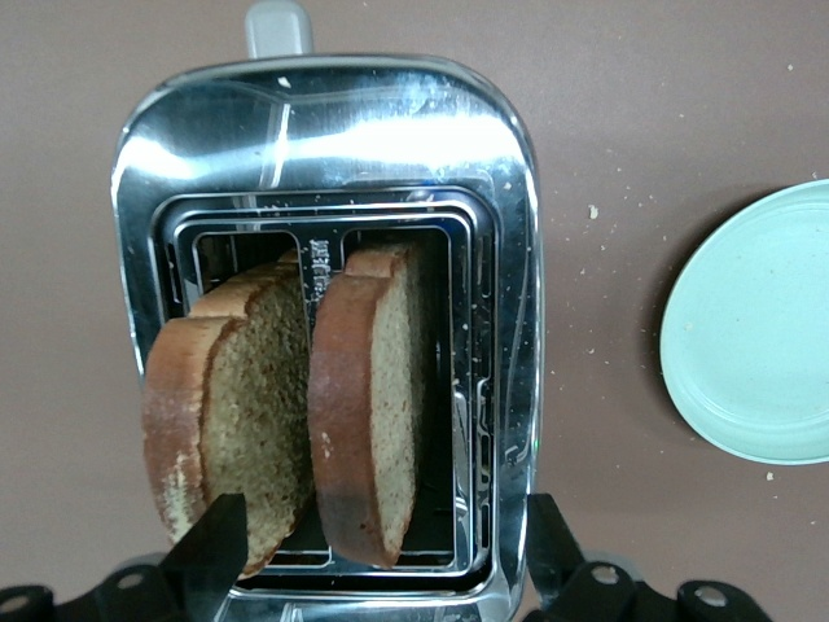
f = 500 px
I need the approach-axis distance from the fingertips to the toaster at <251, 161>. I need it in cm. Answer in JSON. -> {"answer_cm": 0.9}
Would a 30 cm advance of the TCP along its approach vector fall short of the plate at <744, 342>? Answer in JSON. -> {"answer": false}
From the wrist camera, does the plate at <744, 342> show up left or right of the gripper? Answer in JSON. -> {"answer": "right"}
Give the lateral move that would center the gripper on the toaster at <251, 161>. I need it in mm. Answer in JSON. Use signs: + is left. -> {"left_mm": 44}
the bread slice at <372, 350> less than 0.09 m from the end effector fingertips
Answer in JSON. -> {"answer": true}
